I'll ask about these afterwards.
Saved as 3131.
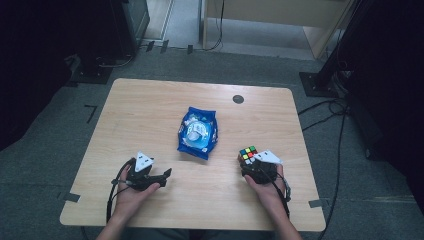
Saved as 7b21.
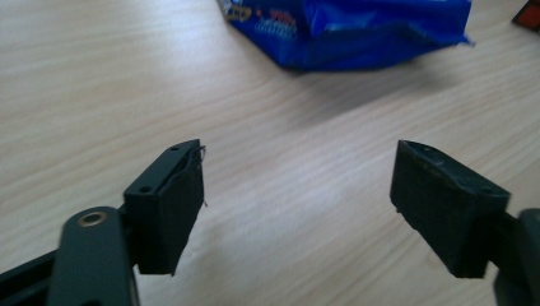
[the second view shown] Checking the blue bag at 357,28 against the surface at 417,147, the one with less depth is the surface at 417,147.
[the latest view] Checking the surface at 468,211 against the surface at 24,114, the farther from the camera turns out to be the surface at 24,114.
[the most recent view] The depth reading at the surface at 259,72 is 18 centimetres.
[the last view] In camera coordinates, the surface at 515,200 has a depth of 14 centimetres.
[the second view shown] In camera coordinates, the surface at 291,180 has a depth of 14 centimetres.
